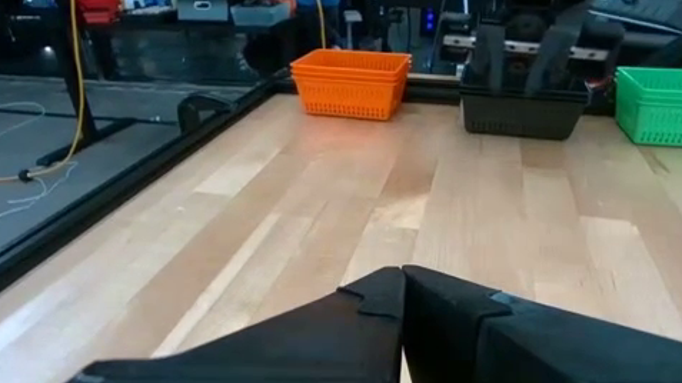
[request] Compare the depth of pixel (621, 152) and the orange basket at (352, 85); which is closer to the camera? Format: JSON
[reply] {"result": "pixel (621, 152)"}
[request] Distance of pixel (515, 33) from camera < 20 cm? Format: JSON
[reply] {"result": false}
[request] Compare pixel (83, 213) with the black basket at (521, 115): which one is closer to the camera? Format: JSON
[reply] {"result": "pixel (83, 213)"}
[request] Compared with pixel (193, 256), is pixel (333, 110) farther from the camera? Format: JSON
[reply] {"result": true}
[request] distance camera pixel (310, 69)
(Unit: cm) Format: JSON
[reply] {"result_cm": 67.2}
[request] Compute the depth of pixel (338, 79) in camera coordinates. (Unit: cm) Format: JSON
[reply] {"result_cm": 66.7}
